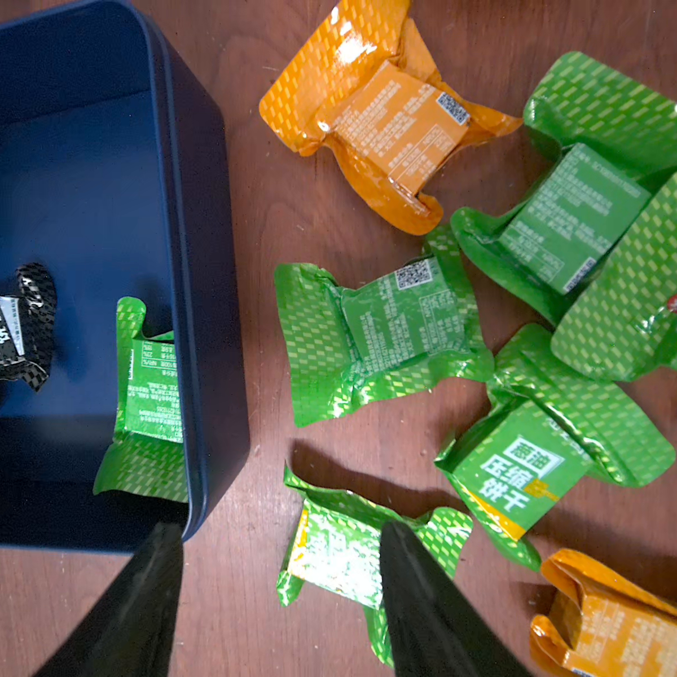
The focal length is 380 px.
If the green cookie packet at (562, 429) were moved slightly rightward in the frame, would it get farther from the orange packet at (359, 97) in the image? Answer: yes
Scanning this photo from bottom to top, which do you reach first, the orange packet at (359, 97) or the green cookie packet at (562, 429)? Answer: the green cookie packet
